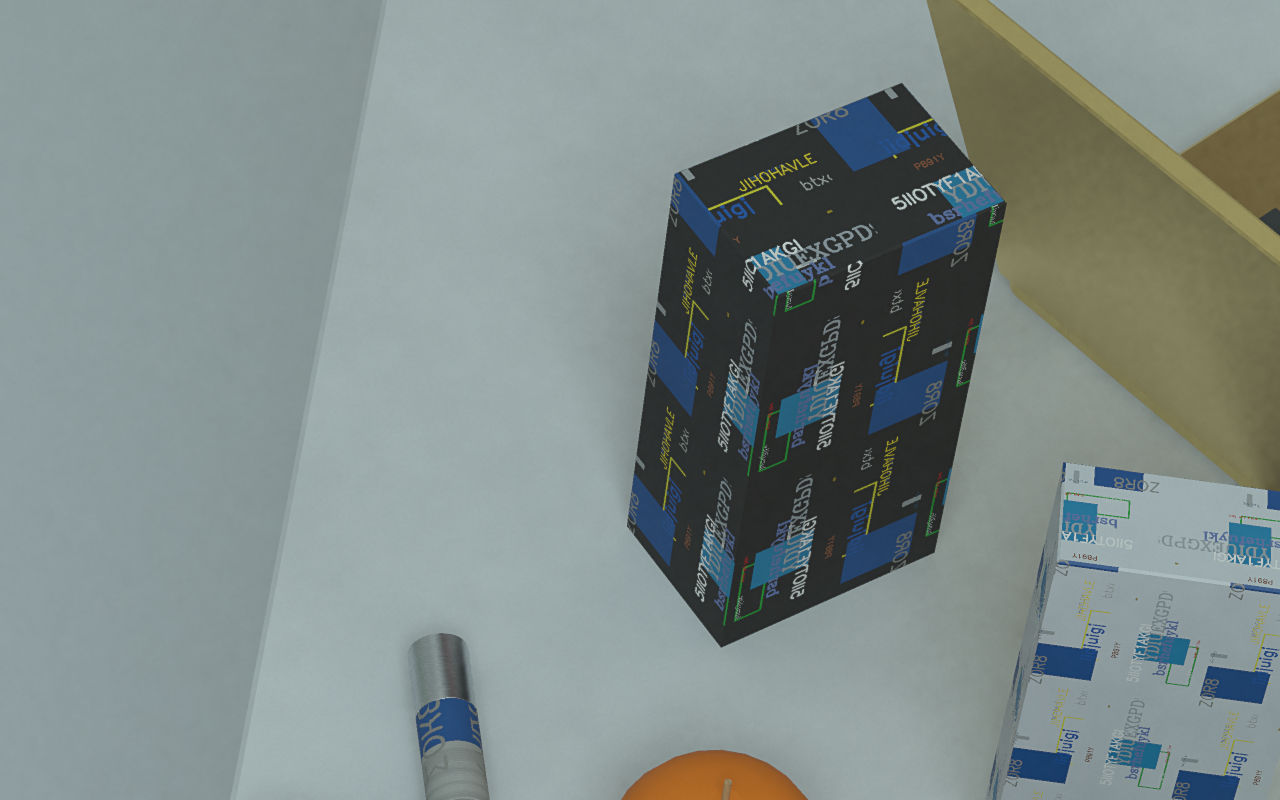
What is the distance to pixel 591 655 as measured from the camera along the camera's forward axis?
178.5 cm

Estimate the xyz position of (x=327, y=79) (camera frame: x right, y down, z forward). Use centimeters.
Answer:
(-16.9, -17.3, 280.4)

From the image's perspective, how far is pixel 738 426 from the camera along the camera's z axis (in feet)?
5.623

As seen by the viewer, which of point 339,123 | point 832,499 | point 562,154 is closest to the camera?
point 832,499

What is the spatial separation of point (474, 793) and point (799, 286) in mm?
206

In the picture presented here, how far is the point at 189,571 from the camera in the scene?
101.32 inches

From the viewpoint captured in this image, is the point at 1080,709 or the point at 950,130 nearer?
the point at 1080,709

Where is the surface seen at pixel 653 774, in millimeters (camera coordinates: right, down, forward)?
(4, 122, 1682)

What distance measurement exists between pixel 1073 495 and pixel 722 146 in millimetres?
375

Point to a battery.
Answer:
(447, 719)

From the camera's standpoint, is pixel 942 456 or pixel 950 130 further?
pixel 950 130

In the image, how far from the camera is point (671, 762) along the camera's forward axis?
5.528 ft

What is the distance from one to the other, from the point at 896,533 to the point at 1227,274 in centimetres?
17.2

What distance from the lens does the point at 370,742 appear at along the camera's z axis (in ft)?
5.748

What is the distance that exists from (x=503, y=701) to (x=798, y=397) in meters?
0.157

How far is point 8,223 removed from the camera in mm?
2715

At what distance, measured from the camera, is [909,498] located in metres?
1.791

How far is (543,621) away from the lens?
1.793m
